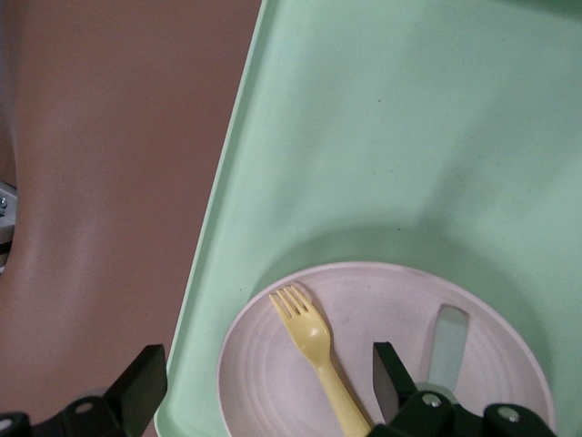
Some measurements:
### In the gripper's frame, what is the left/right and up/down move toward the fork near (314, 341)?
To center the fork near (314, 341) on the tool axis, the gripper moves 2.5 centimetres right and 2.6 centimetres down.

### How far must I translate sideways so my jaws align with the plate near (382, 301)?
Estimate: 6.6 centimetres right.

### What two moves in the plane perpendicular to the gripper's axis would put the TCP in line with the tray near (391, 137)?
The gripper should go 6.6 centimetres right and 10.2 centimetres up.

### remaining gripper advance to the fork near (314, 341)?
About 6.1 centimetres along the axis.

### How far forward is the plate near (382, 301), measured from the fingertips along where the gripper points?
Roughly 5.4 centimetres.

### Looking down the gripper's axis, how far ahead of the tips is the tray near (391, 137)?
4.5 centimetres in the pointing direction.

